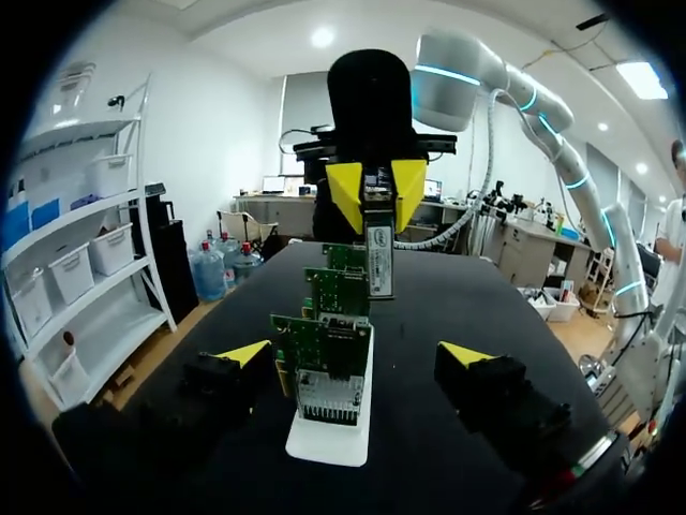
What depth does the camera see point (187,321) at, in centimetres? The distance between the lens and point (187,321) is 133.7 centimetres.
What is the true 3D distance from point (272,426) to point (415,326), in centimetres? The distance of point (272,426) from point (415,326) is about 27.3 centimetres.
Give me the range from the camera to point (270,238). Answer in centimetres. The distance from the camera to point (270,238) is 227.1 centimetres.
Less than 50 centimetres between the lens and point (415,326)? Yep.
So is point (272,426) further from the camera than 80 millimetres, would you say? Yep.
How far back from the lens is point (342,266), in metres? The range from the camera to point (342,266) is 0.280 metres.
